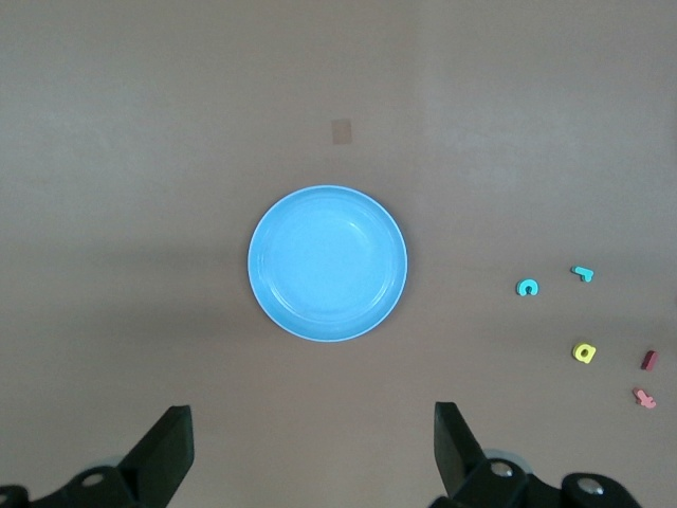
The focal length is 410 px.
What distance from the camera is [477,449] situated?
116mm

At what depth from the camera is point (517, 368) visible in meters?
0.562

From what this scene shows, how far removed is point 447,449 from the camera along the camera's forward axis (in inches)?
5.18

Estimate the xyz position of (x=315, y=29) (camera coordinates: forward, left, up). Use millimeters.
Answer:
(489, 31, 275)

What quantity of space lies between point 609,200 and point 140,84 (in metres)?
0.609

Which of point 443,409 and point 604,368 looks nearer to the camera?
point 443,409

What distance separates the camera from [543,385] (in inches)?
22.30

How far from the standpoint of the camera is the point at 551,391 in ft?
1.863

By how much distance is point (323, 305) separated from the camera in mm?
538

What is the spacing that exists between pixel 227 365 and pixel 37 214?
31.3cm

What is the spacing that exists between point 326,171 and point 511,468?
0.448 metres

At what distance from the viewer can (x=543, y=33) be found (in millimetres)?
491

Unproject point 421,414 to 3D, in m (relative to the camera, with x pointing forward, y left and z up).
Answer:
(0.572, -0.112, -0.218)

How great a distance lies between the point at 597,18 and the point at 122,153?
0.604 meters

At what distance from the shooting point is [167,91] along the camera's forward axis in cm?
49.9

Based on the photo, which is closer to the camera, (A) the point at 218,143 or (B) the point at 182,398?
(A) the point at 218,143

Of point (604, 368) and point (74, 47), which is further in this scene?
point (604, 368)
